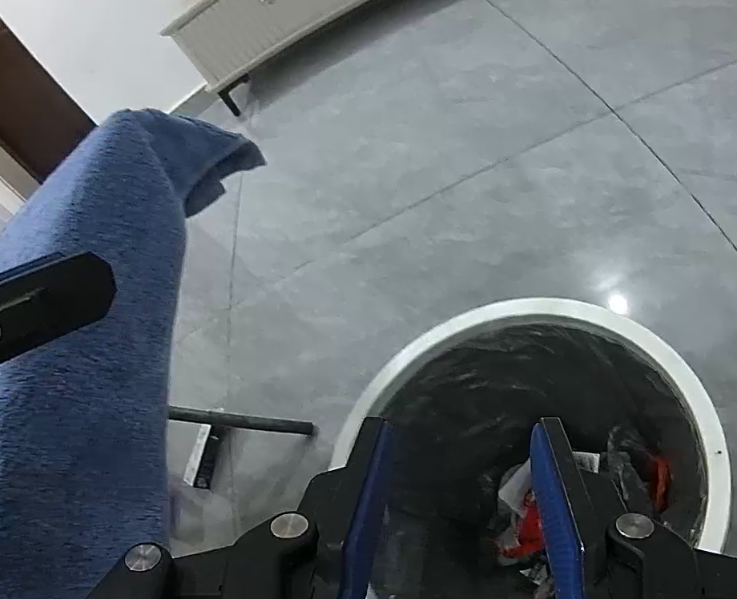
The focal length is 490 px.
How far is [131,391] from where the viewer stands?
276mm

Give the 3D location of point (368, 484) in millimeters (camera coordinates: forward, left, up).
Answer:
(93, 1, -36)

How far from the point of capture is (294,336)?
80.1 centimetres

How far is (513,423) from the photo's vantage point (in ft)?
1.299

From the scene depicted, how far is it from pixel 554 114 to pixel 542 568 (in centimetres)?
72.5

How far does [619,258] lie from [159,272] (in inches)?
20.63

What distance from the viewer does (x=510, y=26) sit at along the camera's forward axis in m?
1.029

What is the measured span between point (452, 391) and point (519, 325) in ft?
0.256

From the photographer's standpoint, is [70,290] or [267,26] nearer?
[70,290]

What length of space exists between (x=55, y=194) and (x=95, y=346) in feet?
0.559

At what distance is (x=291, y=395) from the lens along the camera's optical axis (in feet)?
2.416

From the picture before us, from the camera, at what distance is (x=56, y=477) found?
20.6cm

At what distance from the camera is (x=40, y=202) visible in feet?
1.253

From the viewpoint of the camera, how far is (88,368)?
0.253 m

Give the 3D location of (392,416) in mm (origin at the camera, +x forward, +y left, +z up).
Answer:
(337, -16, -81)

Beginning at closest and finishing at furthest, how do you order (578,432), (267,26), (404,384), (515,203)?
1. (404,384)
2. (578,432)
3. (515,203)
4. (267,26)

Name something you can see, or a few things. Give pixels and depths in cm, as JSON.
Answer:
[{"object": "bin", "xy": [715, 482], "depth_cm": 18.8}, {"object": "cloth-covered table", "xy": [74, 362], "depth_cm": 24.6}]
